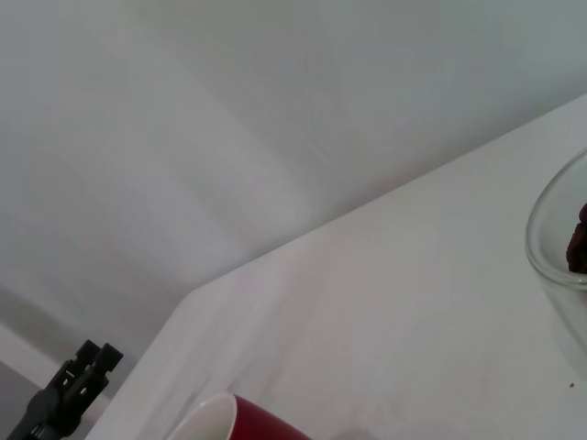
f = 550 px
The scene depth at pixel (289,261) is 66.2 cm.
Measured point to point, pixel (173,188) and pixel (94,259) are 26.7 cm apart.
Looking through the camera, pixel (94,259) is about 88.3 cm away.
From the look of it, pixel (91,71) is 61.3 cm from the camera.
